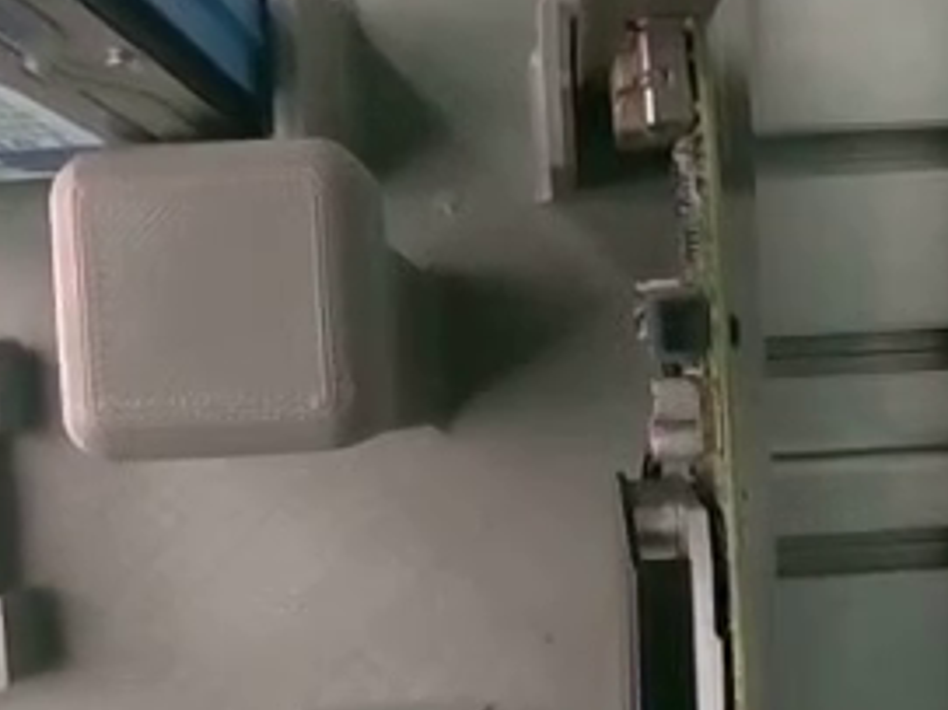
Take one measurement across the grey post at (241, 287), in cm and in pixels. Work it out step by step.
Actual size: about 2.9 cm
Endpoints: (230, 141), (254, 455)
Apparent size = sqrt((254 - 230)^2 + (455 - 141)^2) = 315 px
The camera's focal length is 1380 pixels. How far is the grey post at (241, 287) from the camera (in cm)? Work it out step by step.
Depth = focal length * actual size / apparent size = 1380 * 2.9 / 315 = 12.7 cm
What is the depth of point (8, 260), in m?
0.26
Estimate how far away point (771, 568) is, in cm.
27.4
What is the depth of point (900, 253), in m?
0.27
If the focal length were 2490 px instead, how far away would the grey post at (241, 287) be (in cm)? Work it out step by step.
Depth = focal length * actual size / apparent size = 2490 * 2.9 / 315 = 22.9 cm
